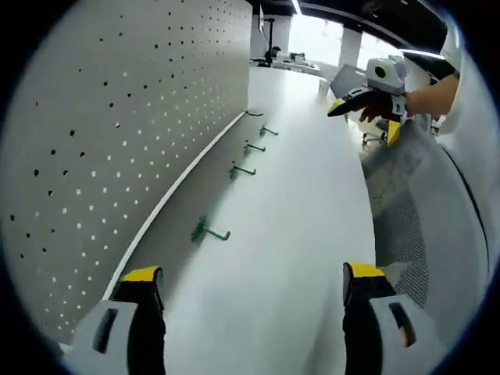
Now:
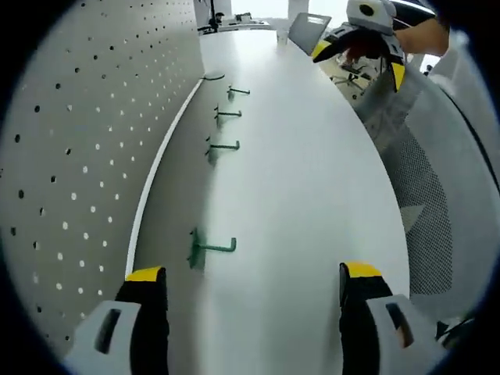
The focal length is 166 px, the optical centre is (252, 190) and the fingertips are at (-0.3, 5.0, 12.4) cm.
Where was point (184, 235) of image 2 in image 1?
[194, 217]
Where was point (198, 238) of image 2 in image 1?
[204, 223]
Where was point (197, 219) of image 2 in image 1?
[208, 210]
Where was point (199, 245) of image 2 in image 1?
[203, 227]
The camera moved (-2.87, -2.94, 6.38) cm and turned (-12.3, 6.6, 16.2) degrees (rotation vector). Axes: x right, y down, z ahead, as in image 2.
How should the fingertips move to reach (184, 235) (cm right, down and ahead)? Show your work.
Match in image 1: (194, 217)
Lens distortion: small
Without the rotation = (194, 217) rotated by (12.3, -6.6, -16.2) degrees = (179, 200)
Shift in y = 200 - 235 = -35 px
Pixels from centre = 200 - 190 = 10 px
Depth = (focal length * move down - pixels from centre * move ahead) / shift = (166 * (-2.94) - 10 * 6.38) / (-35) = (-488.04 - 63.8) / (-35) = -551.84 / (-35) = 15.8 cm
Right of the camera: about -7.0 cm
Down from the camera: about 4.6 cm
Offset = (right, down, depth) - fingertips = (-7.0, 4.6, 15.8) - (-0.3, 5.0, 12.4) = (-6.7, -0.4, 3.4) cm
Would the fingertips close on that exact spot? no
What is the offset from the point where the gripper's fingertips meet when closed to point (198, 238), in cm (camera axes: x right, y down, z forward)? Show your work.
Match in image 1: (204, 223)
Lens distortion: small
Without the rotation = (204, 223) rotated by (12.3, -6.6, -16.2) degrees = (191, 203)
Shift in y = 203 - 238 = -35 px
Pixels from centre = 203 - 190 = 13 px
Depth = (focal length * move down - pixels from centre * move ahead) / shift = (166 * (-2.94) - 13 * 6.38) / (-35) = (-488.04 - 82.94) / (-35) = -570.98 / (-35) = 16.3 cm
Right of the camera: about -5.7 cm
Down from the camera: about 5.0 cm
Offset = (right, down, depth) - fingertips = (-5.7, 5.0, 16.3) - (-0.3, 5.0, 12.4) = (-5.4, 0.0, 3.9) cm
Would the fingertips close on that exact spot? no
